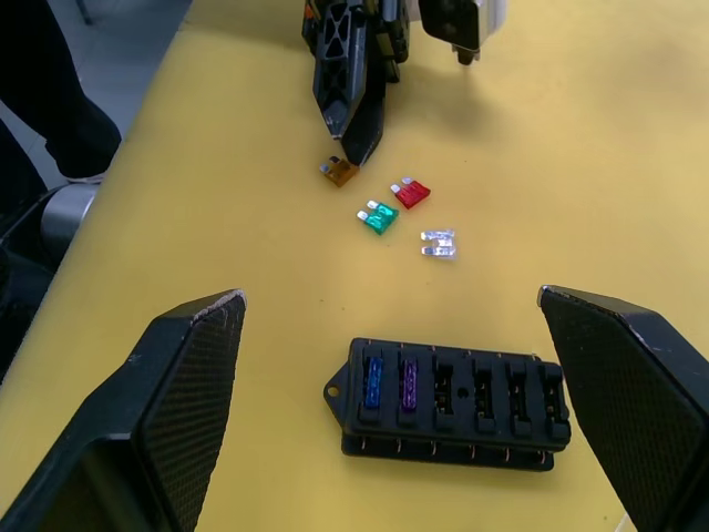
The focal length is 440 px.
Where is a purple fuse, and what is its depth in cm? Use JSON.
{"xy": [410, 365], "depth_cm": 18.2}
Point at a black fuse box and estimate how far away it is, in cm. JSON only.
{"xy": [407, 401], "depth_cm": 17.4}
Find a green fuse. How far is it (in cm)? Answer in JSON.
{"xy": [382, 215], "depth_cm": 24.2}
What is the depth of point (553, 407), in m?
0.180
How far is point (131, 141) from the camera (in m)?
0.271
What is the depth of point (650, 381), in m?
0.065
